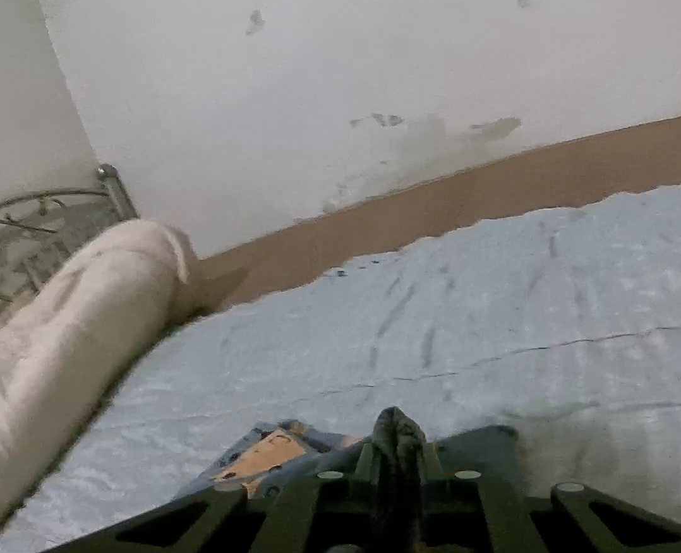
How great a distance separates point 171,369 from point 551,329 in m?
0.544

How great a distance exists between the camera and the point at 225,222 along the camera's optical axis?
1.747 metres

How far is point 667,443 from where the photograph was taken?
18.2 centimetres

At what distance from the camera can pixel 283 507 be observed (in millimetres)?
78

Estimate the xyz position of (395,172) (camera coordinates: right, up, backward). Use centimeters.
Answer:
(16.3, 32.2, -141.9)

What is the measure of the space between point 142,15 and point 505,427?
1.848 m

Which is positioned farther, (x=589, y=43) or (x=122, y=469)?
(x=589, y=43)

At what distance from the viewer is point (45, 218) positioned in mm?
1555

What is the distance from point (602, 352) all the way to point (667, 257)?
135mm

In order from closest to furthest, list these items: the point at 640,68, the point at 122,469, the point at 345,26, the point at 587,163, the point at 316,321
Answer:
the point at 122,469, the point at 316,321, the point at 587,163, the point at 640,68, the point at 345,26

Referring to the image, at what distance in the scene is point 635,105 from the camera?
40.90 inches

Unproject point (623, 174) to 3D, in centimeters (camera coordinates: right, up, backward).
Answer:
(50.6, 20.4, -74.0)

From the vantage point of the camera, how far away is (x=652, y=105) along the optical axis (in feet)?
3.334

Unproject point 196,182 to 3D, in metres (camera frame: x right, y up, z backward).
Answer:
(-0.550, 0.365, -1.714)

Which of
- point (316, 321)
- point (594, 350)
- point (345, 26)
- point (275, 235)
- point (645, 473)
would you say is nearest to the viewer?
point (645, 473)

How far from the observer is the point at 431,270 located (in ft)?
1.726

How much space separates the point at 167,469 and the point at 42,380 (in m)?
0.339

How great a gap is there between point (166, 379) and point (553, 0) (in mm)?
1249

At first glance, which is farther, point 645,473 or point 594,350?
point 594,350

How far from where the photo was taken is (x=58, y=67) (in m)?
1.697

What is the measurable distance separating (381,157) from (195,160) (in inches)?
28.06

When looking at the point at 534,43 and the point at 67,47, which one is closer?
the point at 534,43

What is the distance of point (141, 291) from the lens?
0.875 metres
